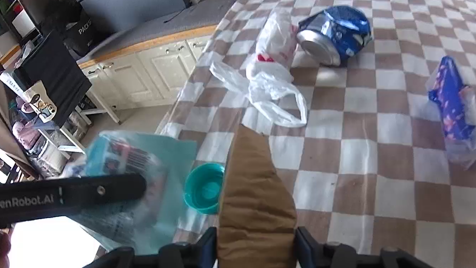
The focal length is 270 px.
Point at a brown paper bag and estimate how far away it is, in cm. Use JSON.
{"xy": [255, 205], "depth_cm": 12.3}
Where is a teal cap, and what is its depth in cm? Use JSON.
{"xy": [204, 189], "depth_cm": 25.2}
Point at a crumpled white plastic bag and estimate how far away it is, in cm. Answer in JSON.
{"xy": [271, 69], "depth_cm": 27.1}
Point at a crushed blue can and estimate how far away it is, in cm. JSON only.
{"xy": [335, 34], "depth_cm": 28.0}
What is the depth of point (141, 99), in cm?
155.1
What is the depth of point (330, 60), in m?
0.29
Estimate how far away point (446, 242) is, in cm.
17.0
